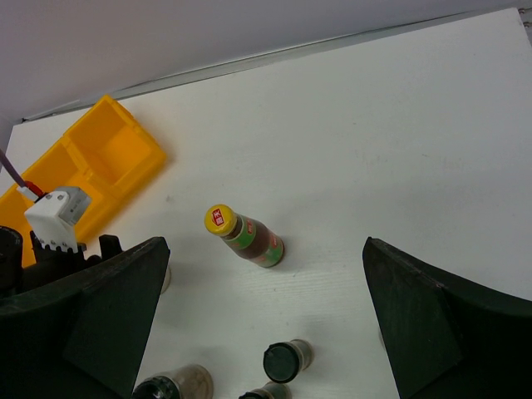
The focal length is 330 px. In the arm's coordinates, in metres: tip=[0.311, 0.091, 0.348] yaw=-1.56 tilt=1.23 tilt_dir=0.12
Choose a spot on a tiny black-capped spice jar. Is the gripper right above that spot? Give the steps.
Tiny black-capped spice jar: at (287, 359)
Going straight down, the gripper lands at: (339, 297)
Gap right in the image ≈ -0.051 m
Gap up in the image ≈ -0.071 m
Image right, in the arm's axes = (cos(yaw), sin(yaw)) = (cos(-1.56), sin(-1.56)) = (0.011, -1.000)
Image up, in the arm's axes = (-sin(yaw), cos(yaw)) = (1.000, 0.011)
Move = gap right × image right + gap up × image up = -0.051 × (0.011, -1.000) + (-0.071) × (1.000, 0.011) = (-0.072, 0.050) m
New position = tip + move = (0.311, 0.091) + (-0.072, 0.050) = (0.239, 0.141) m
Length of the move = √((-0.072)² + 0.050²) = 0.088 m
Lined up (within 0.02 m)? 0.088 ≥ 0.02, so no
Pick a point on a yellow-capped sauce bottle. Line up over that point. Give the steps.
Yellow-capped sauce bottle: at (246, 236)
Going straight down, the gripper lands at: (339, 297)
Gap right in the image ≈ -0.086 m
Gap up in the image ≈ 0.059 m
Image right, in the arm's axes = (cos(yaw), sin(yaw)) = (cos(-1.56), sin(-1.56)) = (0.011, -1.000)
Image up, in the arm's axes = (-sin(yaw), cos(yaw)) = (1.000, 0.011)
Move = gap right × image right + gap up × image up = -0.086 × (0.011, -1.000) + 0.059 × (1.000, 0.011) = (0.058, 0.087) m
New position = tip + move = (0.311, 0.091) + (0.058, 0.087) = (0.369, 0.178) m
Length of the move = √(0.058² + 0.087²) = 0.105 m
Lined up before the move (within 0.02 m)? 0.105 ≥ 0.02, so no
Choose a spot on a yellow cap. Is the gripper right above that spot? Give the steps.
Yellow cap: at (220, 218)
Going straight down, the gripper lands at: (339, 297)
Gap right in the image ≈ -0.098 m
Gap up in the image ≈ 0.068 m
Image right, in the arm's axes = (cos(yaw), sin(yaw)) = (cos(-1.56), sin(-1.56)) = (0.011, -1.000)
Image up, in the arm's axes = (-sin(yaw), cos(yaw)) = (1.000, 0.011)
Move = gap right × image right + gap up × image up = -0.098 × (0.011, -1.000) + 0.068 × (1.000, 0.011) = (0.067, 0.099) m
New position = tip + move = (0.311, 0.091) + (0.067, 0.099) = (0.378, 0.190) m
Length of the move = √(0.067² + 0.099²) = 0.120 m
Lined up (within 0.02 m)? 0.120 ≥ 0.02, so no
